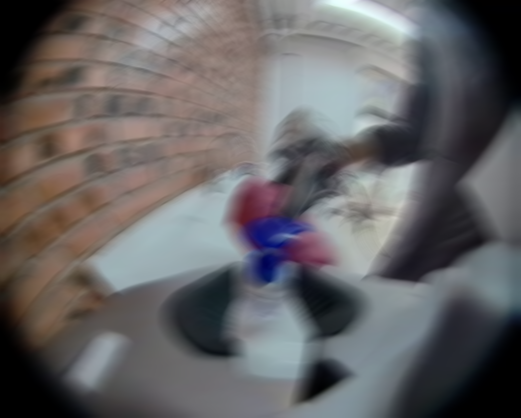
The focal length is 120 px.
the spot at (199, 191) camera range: 47.4 centimeters.
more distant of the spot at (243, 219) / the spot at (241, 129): The spot at (241, 129).
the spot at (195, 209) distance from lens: 40.4 centimeters.
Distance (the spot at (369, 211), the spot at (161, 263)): 283.0 centimeters.
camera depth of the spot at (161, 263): 21.0 centimeters.
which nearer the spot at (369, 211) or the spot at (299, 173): The spot at (299, 173).
